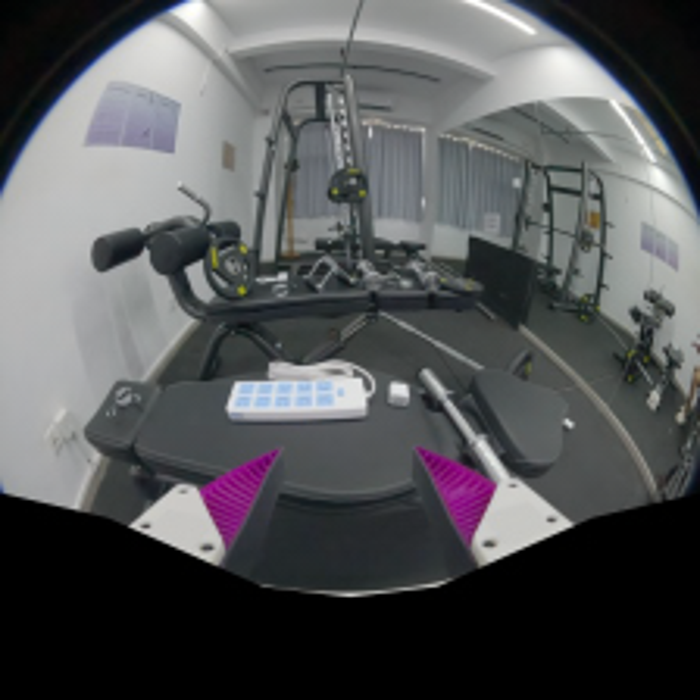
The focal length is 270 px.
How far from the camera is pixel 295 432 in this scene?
1.706 feet

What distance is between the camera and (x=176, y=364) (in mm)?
1580

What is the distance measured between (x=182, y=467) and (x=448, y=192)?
5168 millimetres

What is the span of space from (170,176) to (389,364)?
2.010 metres

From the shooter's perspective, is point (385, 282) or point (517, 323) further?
point (517, 323)

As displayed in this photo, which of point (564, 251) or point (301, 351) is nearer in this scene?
point (301, 351)

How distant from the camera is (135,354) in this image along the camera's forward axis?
3.963 feet

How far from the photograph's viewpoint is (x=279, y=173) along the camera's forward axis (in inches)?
133.12

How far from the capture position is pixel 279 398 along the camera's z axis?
22.16 inches

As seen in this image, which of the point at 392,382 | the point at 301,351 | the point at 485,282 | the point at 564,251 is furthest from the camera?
the point at 564,251

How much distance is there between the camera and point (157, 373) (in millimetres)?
1432

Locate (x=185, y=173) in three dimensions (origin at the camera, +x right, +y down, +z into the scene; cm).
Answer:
(-125.9, -134.3, 146.0)

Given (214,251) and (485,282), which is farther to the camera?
(485,282)

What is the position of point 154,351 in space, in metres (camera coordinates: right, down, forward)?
(-1.256, 0.017, 1.424)

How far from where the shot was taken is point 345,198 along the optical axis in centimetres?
203.9

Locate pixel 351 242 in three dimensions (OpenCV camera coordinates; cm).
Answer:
(1.1, -96.2, 234.0)

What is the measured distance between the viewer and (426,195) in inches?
159.66

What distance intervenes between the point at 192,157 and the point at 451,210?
13.997 ft

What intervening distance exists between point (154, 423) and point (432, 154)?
503.3 cm

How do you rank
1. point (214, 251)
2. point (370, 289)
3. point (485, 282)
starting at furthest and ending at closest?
point (485, 282), point (370, 289), point (214, 251)

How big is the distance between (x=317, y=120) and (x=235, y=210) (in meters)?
1.583

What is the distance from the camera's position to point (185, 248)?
2.287ft

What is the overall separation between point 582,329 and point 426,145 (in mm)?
3766
